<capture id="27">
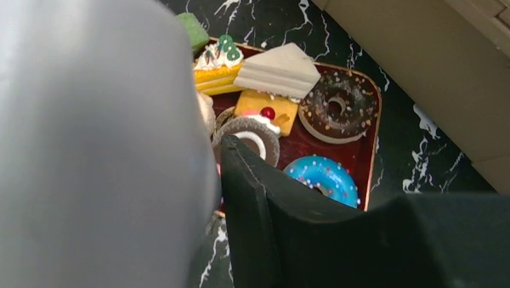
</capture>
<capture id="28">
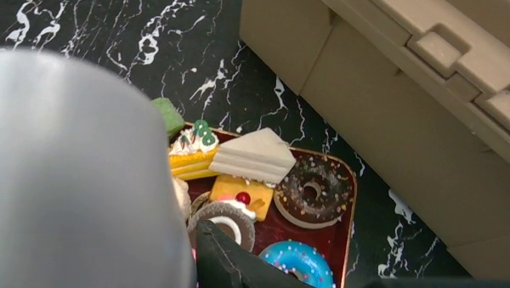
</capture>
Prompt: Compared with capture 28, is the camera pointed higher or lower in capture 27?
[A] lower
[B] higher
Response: [A] lower

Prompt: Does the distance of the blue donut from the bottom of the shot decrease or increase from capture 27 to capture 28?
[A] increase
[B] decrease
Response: [B] decrease

